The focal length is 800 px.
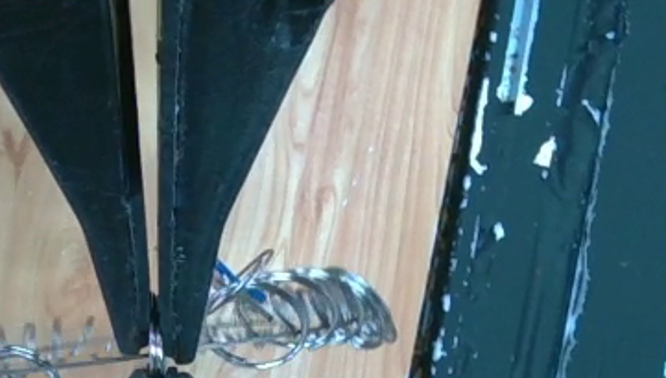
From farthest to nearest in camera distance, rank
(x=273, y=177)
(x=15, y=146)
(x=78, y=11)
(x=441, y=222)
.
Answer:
(x=441, y=222)
(x=273, y=177)
(x=15, y=146)
(x=78, y=11)

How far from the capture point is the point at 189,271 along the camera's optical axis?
0.13 metres

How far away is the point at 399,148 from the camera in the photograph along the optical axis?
40.1cm

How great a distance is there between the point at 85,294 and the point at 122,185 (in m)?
0.26

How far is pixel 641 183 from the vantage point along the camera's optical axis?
1.410 feet

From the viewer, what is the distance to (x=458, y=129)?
0.42m

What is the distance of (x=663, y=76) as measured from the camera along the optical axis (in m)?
0.44

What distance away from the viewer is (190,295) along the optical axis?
0.13 m

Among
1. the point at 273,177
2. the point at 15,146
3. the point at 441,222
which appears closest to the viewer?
the point at 15,146

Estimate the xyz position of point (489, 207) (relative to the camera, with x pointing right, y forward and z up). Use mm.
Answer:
(73, 411, -10)

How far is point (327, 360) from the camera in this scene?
38.1 cm

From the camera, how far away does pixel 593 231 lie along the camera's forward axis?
1.385 feet

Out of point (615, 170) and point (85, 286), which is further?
point (615, 170)

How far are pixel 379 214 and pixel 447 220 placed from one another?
0.127 feet

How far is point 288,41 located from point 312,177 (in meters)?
0.29

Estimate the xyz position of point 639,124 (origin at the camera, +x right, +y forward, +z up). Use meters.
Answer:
(0.145, 0.432, 0.029)

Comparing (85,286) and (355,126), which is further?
(355,126)

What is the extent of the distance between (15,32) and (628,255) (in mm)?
386

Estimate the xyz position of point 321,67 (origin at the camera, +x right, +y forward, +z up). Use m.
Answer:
(-0.007, 0.393, 0.056)

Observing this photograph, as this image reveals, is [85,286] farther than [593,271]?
No

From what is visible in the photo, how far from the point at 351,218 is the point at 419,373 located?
8.4 cm

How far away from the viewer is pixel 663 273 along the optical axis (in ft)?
1.41

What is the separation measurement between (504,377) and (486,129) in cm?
12.1
